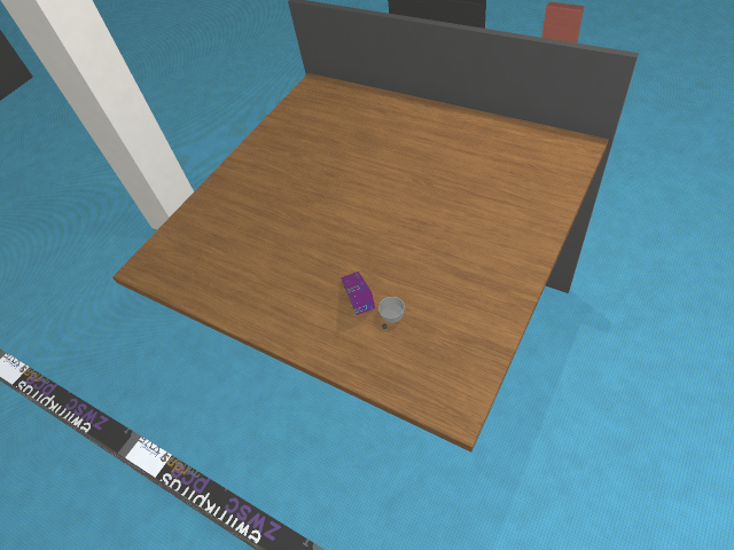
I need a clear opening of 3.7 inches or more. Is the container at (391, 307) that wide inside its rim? no
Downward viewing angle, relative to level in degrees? about 52°
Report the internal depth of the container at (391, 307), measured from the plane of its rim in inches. about 0.9 inches
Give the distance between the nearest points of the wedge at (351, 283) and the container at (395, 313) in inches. about 0.5 inches
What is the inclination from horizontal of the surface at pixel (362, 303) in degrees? about 89°
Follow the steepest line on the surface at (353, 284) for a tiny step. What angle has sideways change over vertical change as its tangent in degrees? about 62°
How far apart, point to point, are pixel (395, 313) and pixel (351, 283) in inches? about 4.8 inches
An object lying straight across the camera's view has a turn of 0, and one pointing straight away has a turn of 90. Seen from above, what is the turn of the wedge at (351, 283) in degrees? about 70°
